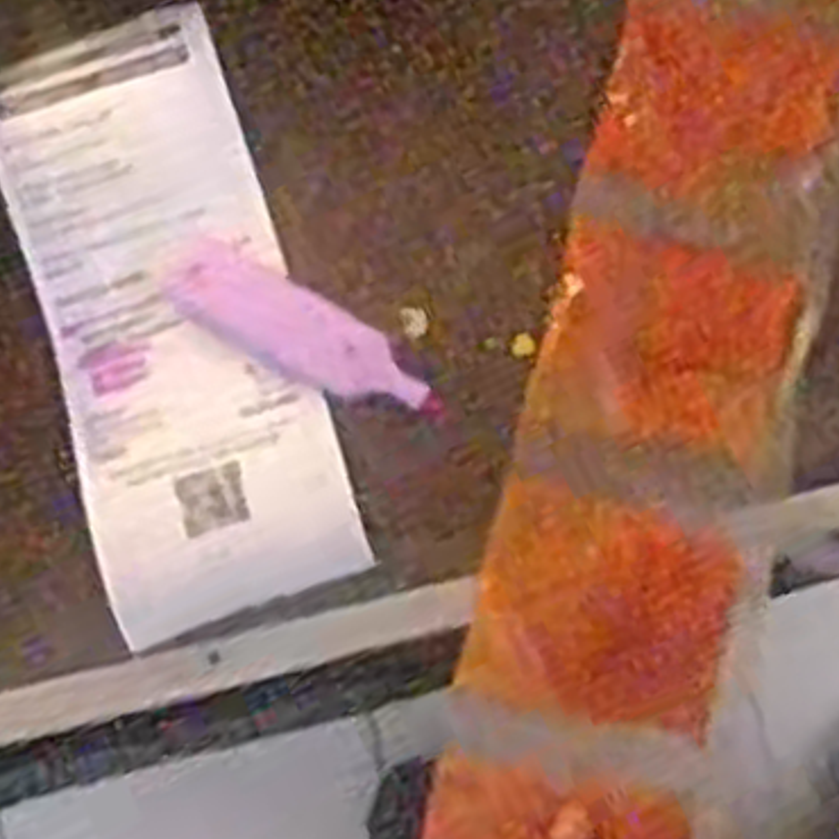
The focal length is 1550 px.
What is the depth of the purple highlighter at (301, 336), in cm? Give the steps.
Endpoints: (181, 257), (426, 412)
True span ≈ 9.3 cm
Span in the image = √((426 - 181)² + (412 - 257)²) = 290 px
Distance from the camera = focal length · true span / span in the image = 1550 · 9.3 / 290 = 49.7 cm
